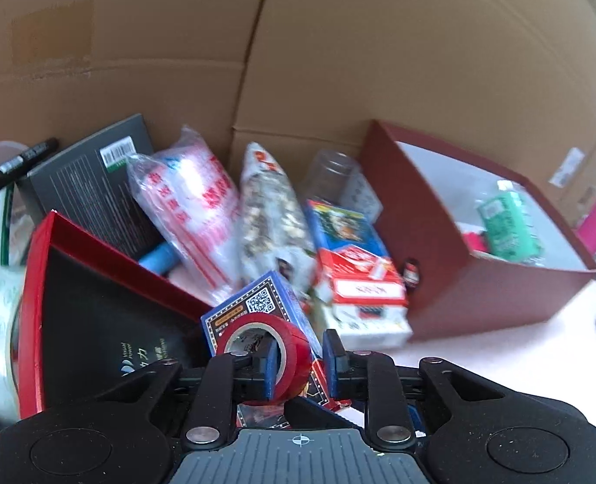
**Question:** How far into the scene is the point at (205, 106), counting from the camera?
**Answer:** 0.268 metres

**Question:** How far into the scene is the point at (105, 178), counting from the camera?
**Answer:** 0.208 metres

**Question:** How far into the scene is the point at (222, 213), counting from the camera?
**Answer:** 0.250 metres

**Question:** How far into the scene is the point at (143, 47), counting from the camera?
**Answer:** 0.211 metres

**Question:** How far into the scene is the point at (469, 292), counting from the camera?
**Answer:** 0.224 metres

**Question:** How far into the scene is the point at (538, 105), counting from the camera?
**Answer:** 0.353 metres

